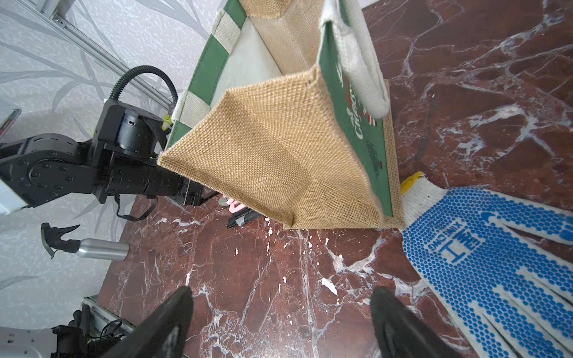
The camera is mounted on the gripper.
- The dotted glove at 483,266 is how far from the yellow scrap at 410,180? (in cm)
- ~11.5 cm
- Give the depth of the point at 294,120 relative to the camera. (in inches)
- ~6.3 in
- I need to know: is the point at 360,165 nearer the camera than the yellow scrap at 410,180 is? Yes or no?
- yes
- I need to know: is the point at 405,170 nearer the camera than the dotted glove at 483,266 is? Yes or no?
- no
